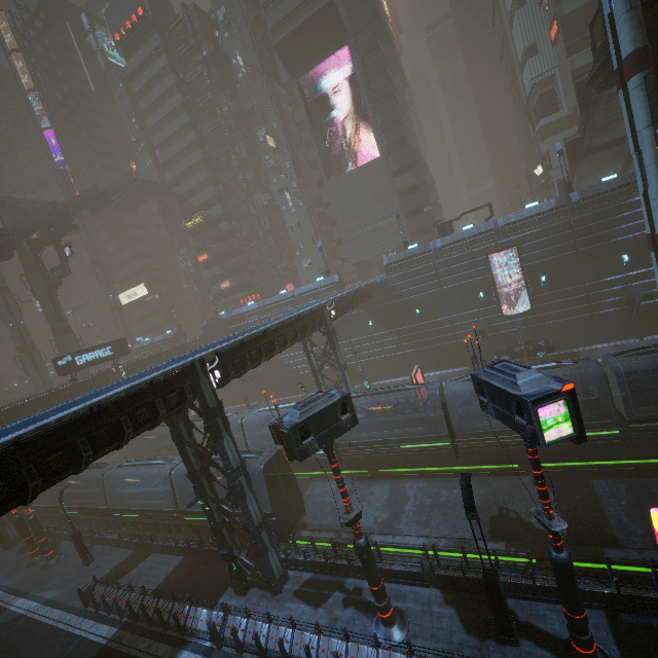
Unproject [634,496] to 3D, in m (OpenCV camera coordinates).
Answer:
(14.80, 8.09, 15.92)

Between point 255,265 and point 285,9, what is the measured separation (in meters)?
34.6

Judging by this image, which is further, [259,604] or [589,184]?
[589,184]

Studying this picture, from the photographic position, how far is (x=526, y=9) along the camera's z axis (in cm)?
4125

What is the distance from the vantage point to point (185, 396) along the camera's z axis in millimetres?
13320

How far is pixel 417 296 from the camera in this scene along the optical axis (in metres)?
36.2

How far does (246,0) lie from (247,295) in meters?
45.4

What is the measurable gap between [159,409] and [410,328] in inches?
1172

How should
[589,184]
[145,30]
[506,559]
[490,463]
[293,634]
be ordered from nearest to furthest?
[293,634]
[506,559]
[490,463]
[589,184]
[145,30]

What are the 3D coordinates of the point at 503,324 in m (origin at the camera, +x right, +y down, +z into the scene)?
(17.71, -0.47, 33.44)

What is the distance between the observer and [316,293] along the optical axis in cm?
4150

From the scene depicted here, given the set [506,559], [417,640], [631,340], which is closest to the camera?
[417,640]

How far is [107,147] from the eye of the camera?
222ft

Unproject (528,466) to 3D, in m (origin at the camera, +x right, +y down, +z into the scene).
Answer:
(12.04, 8.27, 19.81)

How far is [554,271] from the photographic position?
101 ft

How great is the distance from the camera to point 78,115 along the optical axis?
213 ft

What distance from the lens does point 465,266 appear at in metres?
33.5

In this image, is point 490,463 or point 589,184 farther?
point 589,184

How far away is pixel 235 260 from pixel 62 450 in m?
49.9

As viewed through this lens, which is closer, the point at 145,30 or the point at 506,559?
the point at 506,559

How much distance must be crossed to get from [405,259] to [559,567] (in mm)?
30891

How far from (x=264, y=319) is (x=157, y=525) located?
2659 centimetres

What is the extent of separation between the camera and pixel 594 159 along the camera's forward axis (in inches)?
1277
